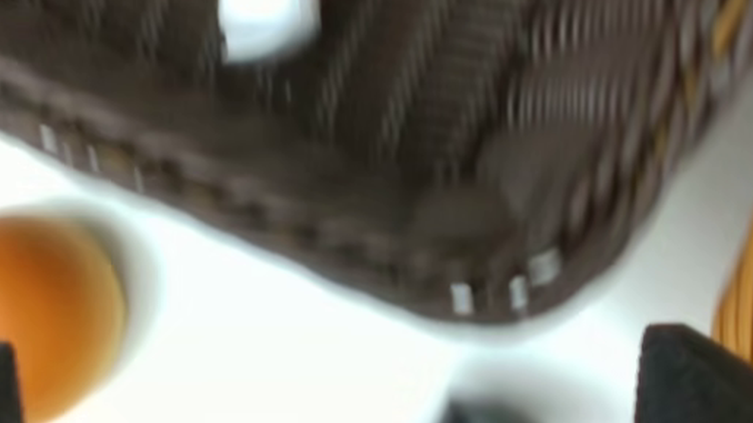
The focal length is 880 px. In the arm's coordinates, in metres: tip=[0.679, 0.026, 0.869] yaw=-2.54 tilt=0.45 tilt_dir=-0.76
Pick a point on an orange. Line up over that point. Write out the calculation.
Orange: at (29, 283)
Spot straight below the gripper: (358, 279)
Gap right in the image: about -0.087 m
Gap up in the image: about 0.003 m
Image right, in the arm's axes = (cos(yaw), sin(yaw)) = (cos(-2.54), sin(-2.54)) = (-0.824, -0.566)
Image up, in the arm's axes = (-sin(yaw), cos(yaw)) = (0.566, -0.824)
Move = gap right * image right + gap up * image up = -0.087 * (-0.824, -0.566) + 0.003 * (0.566, -0.824) = (0.073, 0.047) m
Target = tip + move = (0.679, 0.026) + (0.073, 0.047) = (0.752, 0.073) m
Length of the move = sqrt(0.073^2 + 0.047^2) = 0.087 m
Already lined up (within 0.02 m)? 0.087 >= 0.02, so no
